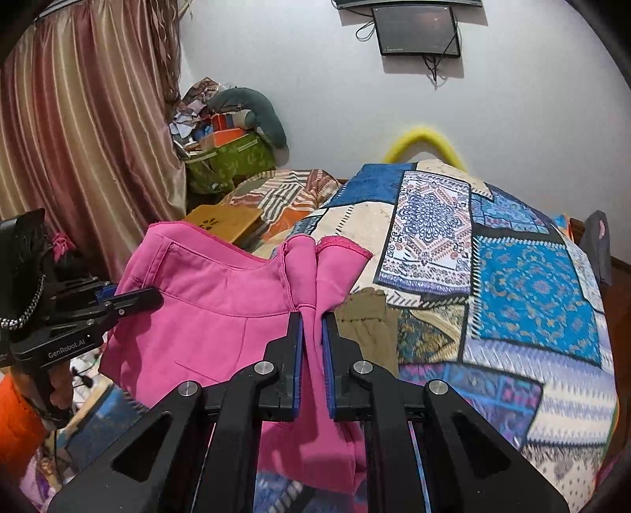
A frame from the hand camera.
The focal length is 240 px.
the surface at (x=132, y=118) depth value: 108.4 centimetres
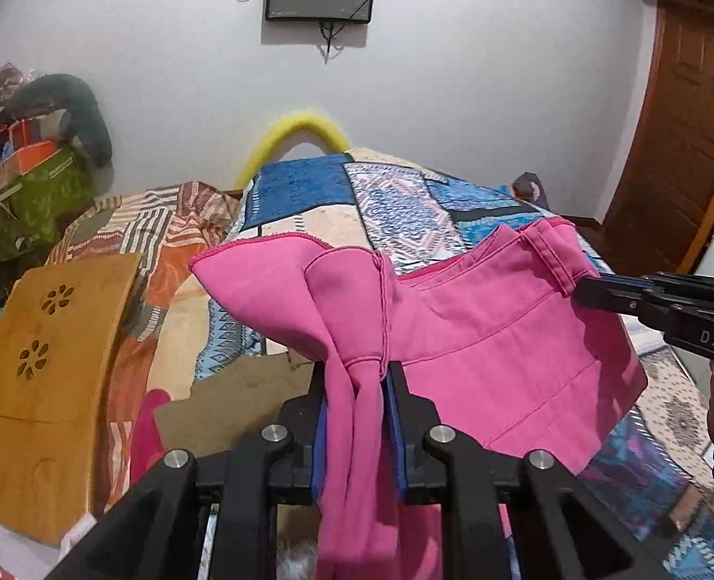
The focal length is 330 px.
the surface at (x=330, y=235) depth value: 49.6 centimetres
